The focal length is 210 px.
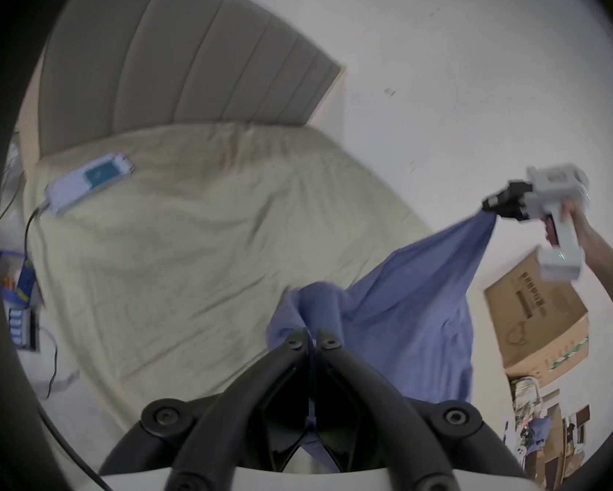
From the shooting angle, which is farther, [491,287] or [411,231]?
[491,287]

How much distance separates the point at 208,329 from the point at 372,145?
107.6cm

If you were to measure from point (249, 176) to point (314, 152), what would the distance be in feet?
1.311

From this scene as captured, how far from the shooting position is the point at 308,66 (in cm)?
58.5

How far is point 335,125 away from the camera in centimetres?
99.5

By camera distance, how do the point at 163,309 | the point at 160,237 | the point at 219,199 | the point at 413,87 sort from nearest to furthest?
the point at 163,309
the point at 160,237
the point at 219,199
the point at 413,87

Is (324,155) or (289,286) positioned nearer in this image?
(289,286)

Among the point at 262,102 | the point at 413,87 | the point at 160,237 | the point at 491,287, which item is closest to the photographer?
the point at 160,237

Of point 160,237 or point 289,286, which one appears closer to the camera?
point 160,237

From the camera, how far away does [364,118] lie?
91.4cm

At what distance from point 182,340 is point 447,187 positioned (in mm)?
1171

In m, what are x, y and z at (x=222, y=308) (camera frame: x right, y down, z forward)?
(-0.094, 0.071, 0.215)

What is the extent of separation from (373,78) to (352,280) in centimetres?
102.0

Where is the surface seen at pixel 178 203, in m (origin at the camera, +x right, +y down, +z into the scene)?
(-0.187, -0.060, 0.266)

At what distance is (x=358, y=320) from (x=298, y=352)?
22.1cm

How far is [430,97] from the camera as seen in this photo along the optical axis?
719 mm

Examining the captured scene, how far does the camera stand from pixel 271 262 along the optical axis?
11.63 inches

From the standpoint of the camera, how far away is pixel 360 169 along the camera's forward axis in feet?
2.980

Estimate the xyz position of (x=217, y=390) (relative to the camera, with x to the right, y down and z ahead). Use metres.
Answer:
(-0.084, 0.137, 0.156)

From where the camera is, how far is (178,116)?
15.00 inches

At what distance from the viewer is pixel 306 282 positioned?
12.17 inches

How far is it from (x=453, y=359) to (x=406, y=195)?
33.57 inches

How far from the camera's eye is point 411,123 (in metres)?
0.826
